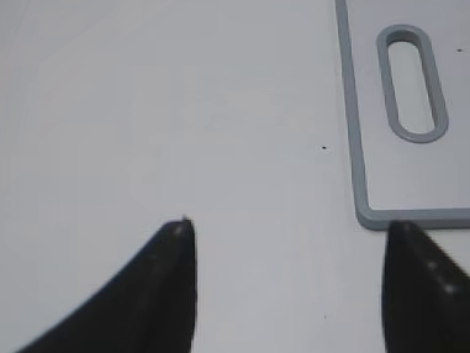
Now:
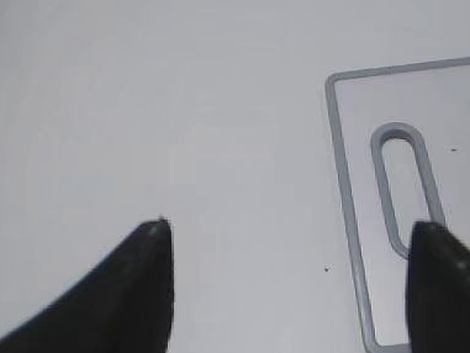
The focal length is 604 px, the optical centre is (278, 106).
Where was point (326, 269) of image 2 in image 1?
[324, 147]
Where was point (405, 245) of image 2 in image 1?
[405, 130]
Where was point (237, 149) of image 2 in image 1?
[242, 42]
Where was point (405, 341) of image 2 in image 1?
[398, 211]
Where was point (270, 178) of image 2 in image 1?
[274, 68]
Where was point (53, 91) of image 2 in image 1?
out of view
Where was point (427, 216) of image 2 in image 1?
[428, 106]
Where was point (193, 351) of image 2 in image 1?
[184, 211]
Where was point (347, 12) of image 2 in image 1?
out of view
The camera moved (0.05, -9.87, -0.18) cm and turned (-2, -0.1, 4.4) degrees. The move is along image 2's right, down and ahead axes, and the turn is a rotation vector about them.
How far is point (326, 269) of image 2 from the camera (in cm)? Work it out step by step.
Match in image 1: (324, 147)
Lens distortion: small
Without the rotation = (324, 147) rotated by (2, 0.1, -4.4) degrees = (327, 122)
Shift in y = 122 - 269 = -147 px
Pixels from centre = 122 - 106 = 16 px
Depth = (focal length · move down - pixels from centre · move ahead) / shift = (604 · (-9.87) - 16 · (-0.18)) / (-147) = (-5961.48 - (-2.88)) / (-147) = -5958.6 / (-147) = 40.5 cm
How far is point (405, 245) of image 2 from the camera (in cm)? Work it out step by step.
Match in image 1: (405, 130)
Lens distortion: small
Without the rotation = (405, 130) rotated by (2, 0.1, -4.4) degrees = (407, 99)
Shift in y = 99 - 245 = -146 px
Pixels from centre = 99 - 106 = -7 px
Depth = (focal length · move down - pixels from centre · move ahead) / shift = (604 · (-9.87) - (-7) · (-0.18)) / (-146) = (-5961.48 - 1.26) / (-146) = -5962.74 / (-146) = 40.8 cm
